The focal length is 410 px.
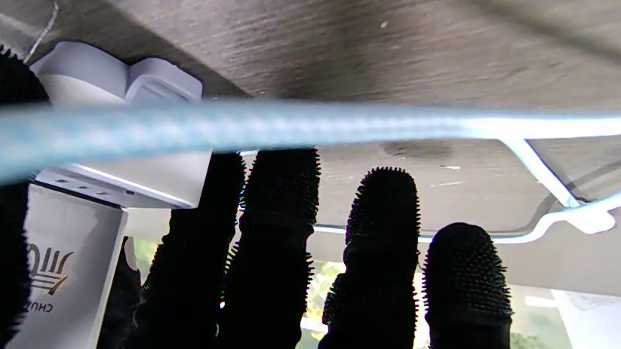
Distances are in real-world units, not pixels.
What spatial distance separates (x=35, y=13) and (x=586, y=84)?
0.360ft

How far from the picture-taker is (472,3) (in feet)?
0.220

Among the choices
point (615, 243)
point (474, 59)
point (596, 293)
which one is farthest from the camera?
point (596, 293)

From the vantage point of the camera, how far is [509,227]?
21.7cm

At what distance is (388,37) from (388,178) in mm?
53

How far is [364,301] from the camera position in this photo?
4.29 inches

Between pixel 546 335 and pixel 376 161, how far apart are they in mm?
381

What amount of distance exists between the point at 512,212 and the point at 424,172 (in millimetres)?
59

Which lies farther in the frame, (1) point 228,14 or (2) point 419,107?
(2) point 419,107

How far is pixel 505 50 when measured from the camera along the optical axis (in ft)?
0.257

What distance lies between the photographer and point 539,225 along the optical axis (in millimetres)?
201

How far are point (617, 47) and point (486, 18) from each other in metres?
0.022

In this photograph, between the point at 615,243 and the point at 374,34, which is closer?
the point at 374,34

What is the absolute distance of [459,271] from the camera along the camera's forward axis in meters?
0.114

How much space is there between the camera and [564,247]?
242 mm

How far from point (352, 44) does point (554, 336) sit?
0.450 meters

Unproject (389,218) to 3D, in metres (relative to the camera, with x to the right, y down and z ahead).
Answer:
(0.020, 0.012, 0.117)

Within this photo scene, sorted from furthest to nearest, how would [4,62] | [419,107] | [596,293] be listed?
[596,293]
[419,107]
[4,62]

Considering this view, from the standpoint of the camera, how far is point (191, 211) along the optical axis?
0.382ft

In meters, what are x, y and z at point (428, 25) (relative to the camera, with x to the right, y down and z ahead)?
(0.019, -0.025, 0.073)

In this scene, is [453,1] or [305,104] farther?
[305,104]

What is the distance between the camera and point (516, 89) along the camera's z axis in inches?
3.57

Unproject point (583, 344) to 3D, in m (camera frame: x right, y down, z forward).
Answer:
(0.244, 0.155, 0.423)
